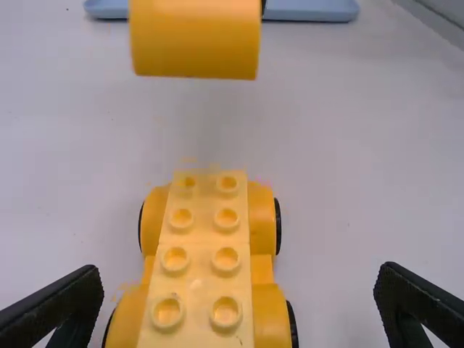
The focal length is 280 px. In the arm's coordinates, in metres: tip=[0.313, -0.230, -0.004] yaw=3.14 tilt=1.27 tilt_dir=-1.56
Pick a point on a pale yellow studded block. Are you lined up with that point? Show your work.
Pale yellow studded block: at (199, 307)
Where the gripper would land if lowered straight down: (239, 279)
Error right in the picture ≈ -0.012 m
Error up in the picture ≈ -0.012 m
Picture right, in the arm's axes = (cos(yaw), sin(yaw)) = (cos(3.14), sin(3.14)) = (-1.000, 0.002)
Picture up, in the arm's axes = (-sin(yaw), cos(yaw)) = (-0.002, -1.000)
Move = error right × picture right + error up × picture up = -0.012 × (-1.000, 0.002) + (-0.012) × (-0.002, -1.000) = (0.012, 0.012) m
New position = tip + move = (0.313, -0.230) + (0.012, 0.012) = (0.325, -0.218) m
Distance to move = √(0.012² + 0.012²) = 0.017 m
Lined up (within 0.02 m)? 0.017 < 0.02, so yes
